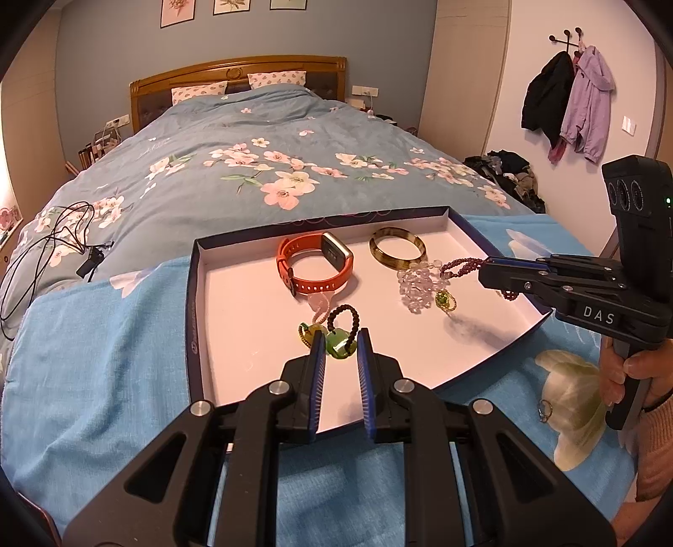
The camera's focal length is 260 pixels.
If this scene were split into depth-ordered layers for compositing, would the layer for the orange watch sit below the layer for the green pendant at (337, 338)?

yes

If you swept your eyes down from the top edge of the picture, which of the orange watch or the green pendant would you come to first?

the orange watch

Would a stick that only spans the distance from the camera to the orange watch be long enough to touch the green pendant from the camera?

yes

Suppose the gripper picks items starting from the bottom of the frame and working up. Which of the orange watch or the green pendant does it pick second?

the orange watch

